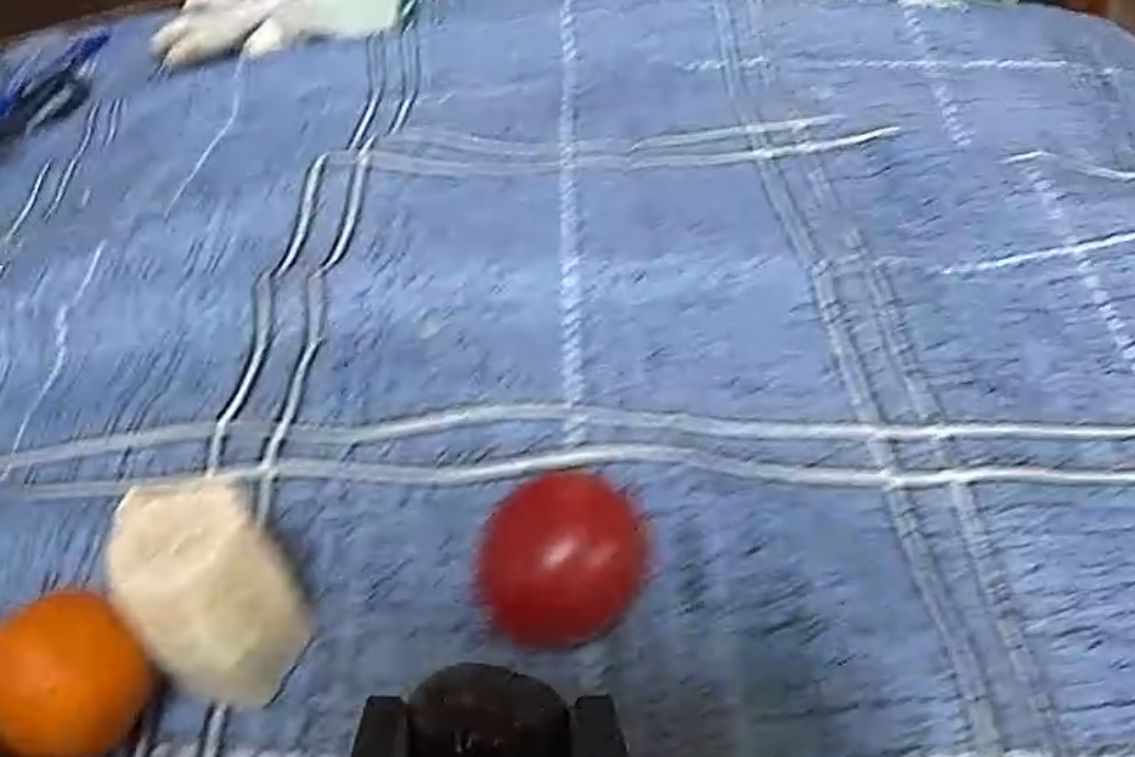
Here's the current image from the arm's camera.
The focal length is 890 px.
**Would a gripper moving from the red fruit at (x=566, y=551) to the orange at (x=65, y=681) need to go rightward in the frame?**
no

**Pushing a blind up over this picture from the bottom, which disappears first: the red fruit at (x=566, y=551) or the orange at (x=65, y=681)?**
the orange

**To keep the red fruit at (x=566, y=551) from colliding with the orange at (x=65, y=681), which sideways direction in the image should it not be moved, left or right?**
left

